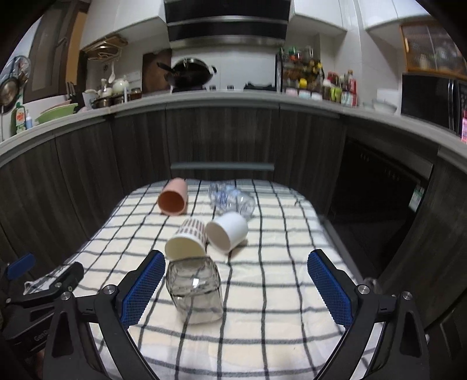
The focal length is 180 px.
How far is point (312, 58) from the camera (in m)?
0.96
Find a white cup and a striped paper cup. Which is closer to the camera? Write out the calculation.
White cup: pixel (228, 232), depth ≈ 31.8 cm
Striped paper cup: pixel (186, 244), depth ≈ 28.7 cm
Comparison: 28.7 < 31.8
Closer to the camera: striped paper cup
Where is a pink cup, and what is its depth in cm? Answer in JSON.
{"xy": [172, 199], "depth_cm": 47.1}
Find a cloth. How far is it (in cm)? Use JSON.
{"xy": [277, 263], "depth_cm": 32.5}
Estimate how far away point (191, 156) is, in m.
0.96
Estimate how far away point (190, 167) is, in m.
0.98
